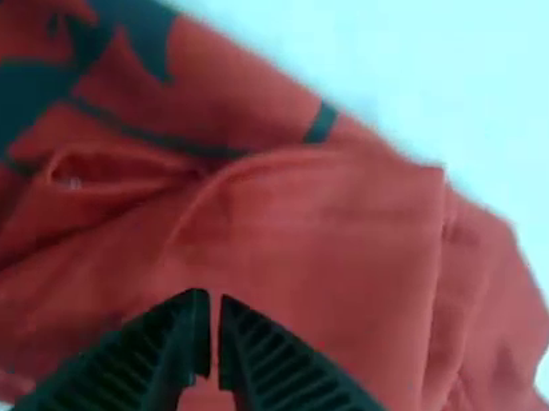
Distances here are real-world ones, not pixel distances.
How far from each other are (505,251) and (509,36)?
0.055 m

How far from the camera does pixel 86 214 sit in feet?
0.475

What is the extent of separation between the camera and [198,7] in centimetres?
14.8

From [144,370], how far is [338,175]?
0.223 feet

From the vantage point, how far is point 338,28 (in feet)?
0.500

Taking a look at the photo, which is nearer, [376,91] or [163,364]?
[163,364]

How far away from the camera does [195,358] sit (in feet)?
0.404

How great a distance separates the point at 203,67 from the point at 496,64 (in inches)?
2.94

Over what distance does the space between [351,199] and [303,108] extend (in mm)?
25

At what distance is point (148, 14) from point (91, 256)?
2.29 inches

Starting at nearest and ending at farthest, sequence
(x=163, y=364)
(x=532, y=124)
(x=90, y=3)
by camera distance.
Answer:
(x=163, y=364) < (x=90, y=3) < (x=532, y=124)

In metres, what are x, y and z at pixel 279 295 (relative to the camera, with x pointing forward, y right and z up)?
(0.149, 0.001, -0.022)

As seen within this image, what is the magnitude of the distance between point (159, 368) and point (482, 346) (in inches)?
3.76

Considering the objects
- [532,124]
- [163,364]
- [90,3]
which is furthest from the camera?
[532,124]

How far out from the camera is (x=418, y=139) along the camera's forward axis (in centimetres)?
15.8

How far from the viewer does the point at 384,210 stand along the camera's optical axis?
5.84 inches

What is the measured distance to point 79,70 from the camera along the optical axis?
14.1cm

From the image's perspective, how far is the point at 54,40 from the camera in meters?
0.139

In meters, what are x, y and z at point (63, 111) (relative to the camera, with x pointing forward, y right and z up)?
(0.142, -0.050, 0.022)

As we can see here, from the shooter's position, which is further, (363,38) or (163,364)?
(363,38)

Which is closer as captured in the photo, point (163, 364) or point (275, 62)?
point (163, 364)

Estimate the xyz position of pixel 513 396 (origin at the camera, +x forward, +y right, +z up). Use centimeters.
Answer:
(16.4, 6.4, -5.1)

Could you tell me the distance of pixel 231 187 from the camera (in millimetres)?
143
